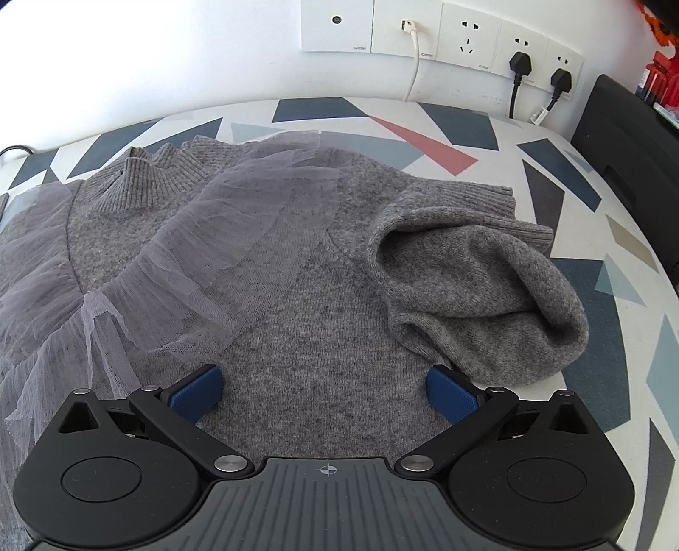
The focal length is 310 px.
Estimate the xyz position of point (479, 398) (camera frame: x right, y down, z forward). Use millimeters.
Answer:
(49, 31, 88)

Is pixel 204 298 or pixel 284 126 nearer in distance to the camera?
pixel 204 298

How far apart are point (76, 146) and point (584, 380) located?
0.626 m

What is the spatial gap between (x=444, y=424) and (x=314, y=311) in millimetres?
88

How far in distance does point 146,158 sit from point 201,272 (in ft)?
0.627

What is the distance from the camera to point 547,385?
0.493 feet

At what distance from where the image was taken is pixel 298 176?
21.5 centimetres

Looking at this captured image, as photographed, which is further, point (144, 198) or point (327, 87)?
point (327, 87)

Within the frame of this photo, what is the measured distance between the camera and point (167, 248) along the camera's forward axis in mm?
178

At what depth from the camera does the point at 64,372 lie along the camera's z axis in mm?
134

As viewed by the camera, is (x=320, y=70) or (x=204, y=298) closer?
(x=204, y=298)

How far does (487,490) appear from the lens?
0.047m

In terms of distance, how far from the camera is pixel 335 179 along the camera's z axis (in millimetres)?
216

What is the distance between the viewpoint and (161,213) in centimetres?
21.1

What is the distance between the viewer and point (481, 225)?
146 mm

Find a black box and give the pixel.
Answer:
(628, 144)

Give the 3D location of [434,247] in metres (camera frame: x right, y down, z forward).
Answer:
(0.058, -0.027, 0.157)

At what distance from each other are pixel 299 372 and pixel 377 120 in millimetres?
293

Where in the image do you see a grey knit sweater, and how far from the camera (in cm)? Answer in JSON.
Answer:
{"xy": [306, 305], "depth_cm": 16.9}
